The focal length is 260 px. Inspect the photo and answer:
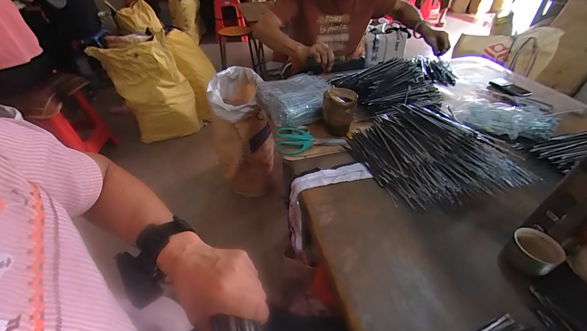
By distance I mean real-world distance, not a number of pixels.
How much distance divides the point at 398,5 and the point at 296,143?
3.332ft

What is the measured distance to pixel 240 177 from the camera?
1.36 metres

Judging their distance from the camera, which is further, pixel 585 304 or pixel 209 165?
pixel 209 165

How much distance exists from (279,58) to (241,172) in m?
1.36

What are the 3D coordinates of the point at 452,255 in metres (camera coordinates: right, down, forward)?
(0.276, 0.156, 0.457)

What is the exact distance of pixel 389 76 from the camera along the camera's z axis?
2.762ft

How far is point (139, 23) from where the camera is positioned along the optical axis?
223.7 centimetres

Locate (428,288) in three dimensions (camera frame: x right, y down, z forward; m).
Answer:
(0.209, 0.190, 0.408)

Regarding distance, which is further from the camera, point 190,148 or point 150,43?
point 190,148

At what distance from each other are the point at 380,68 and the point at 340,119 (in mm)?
333

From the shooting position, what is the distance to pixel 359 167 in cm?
61.7

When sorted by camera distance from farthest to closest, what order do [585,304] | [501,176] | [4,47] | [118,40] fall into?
[118,40] > [4,47] > [501,176] > [585,304]

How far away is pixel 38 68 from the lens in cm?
129.0

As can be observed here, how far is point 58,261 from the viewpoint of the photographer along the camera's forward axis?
19.8 centimetres

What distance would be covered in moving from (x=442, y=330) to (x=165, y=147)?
6.213 ft

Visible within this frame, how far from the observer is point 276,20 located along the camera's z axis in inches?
38.30

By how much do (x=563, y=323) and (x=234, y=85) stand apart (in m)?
1.41

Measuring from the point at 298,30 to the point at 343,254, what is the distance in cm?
103.5

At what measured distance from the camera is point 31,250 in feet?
0.62

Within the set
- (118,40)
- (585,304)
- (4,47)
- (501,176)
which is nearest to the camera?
(585,304)

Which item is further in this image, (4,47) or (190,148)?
(190,148)

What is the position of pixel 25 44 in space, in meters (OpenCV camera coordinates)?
(-1.258, -0.568, 1.237)

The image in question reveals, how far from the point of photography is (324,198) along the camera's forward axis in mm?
555
